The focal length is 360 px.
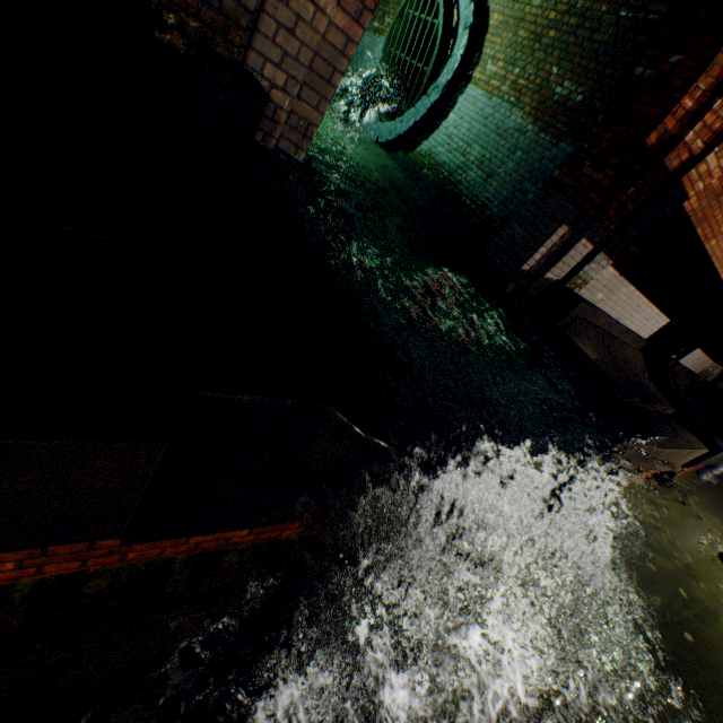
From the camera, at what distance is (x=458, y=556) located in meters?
6.51

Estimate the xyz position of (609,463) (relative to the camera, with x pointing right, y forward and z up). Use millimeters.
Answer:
(2737, 3990, -1128)

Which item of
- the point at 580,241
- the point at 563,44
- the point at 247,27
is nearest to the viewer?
the point at 247,27

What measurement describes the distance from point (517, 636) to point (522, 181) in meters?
8.98

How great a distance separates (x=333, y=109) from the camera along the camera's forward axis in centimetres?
1019

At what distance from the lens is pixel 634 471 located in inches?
215

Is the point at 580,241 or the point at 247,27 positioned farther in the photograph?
the point at 580,241

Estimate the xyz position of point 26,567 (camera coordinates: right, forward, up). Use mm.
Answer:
(-1408, 1520, -867)

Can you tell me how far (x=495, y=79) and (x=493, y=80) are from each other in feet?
0.16

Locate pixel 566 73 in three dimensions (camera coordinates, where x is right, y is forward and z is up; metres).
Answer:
(3.03, 5.34, 4.25)

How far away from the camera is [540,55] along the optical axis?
5711 mm

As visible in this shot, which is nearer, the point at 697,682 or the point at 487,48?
the point at 487,48

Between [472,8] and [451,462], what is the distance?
27.8 ft

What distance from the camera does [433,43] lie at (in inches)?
285

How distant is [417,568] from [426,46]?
10.0 meters

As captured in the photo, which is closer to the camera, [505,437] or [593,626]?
[505,437]

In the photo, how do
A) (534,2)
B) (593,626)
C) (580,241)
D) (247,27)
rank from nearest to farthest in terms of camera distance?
(247,27) < (580,241) < (534,2) < (593,626)

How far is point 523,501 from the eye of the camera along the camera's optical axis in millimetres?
4469

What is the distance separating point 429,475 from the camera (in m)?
2.13

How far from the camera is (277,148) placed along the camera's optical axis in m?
2.70

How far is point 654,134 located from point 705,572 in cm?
784

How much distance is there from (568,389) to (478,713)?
6149 mm

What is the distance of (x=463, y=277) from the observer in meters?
5.25
